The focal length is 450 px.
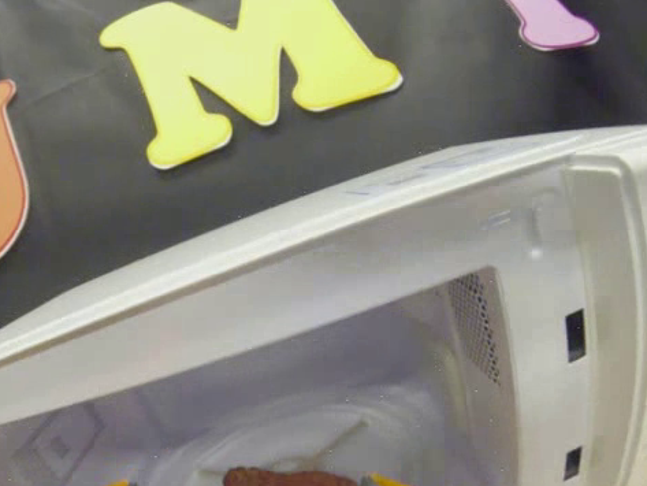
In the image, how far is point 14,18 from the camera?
510mm

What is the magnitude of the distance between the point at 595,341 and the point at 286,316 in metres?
0.128

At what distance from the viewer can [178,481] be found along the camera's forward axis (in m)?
0.303

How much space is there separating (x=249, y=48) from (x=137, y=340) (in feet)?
1.802

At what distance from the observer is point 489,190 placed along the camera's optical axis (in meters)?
0.140

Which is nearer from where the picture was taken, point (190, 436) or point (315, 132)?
point (190, 436)

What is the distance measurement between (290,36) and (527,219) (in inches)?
21.13

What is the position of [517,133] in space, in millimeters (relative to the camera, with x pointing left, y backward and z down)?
(-284, -577, -186)

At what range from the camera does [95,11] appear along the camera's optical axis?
1.752ft

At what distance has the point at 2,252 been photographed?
507mm

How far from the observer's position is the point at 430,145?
576mm

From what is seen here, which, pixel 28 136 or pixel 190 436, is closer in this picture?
pixel 190 436

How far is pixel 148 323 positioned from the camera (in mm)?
135

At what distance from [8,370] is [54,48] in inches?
25.08

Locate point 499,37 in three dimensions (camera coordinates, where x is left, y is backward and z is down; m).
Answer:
(-0.281, -0.564, -0.358)

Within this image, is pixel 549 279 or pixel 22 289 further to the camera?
pixel 22 289

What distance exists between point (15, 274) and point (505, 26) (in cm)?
84.3

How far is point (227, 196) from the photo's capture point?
564 mm

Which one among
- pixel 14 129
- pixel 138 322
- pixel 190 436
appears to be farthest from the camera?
pixel 14 129

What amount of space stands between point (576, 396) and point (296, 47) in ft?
1.871

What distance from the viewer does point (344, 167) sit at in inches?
22.55

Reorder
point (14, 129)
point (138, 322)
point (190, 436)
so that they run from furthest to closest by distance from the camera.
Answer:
1. point (14, 129)
2. point (190, 436)
3. point (138, 322)

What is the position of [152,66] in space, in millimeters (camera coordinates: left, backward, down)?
(222, -547, -296)
